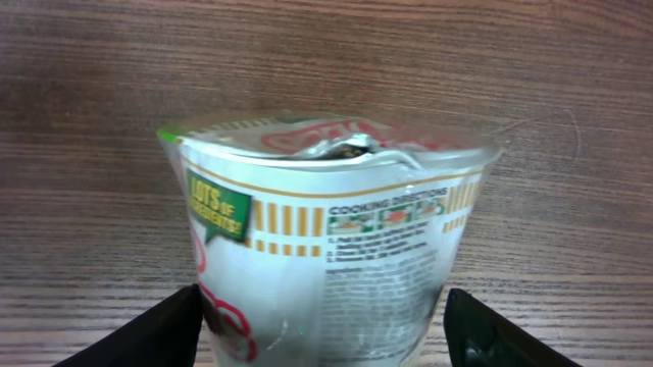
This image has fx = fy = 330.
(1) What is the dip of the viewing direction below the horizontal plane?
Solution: 79 degrees
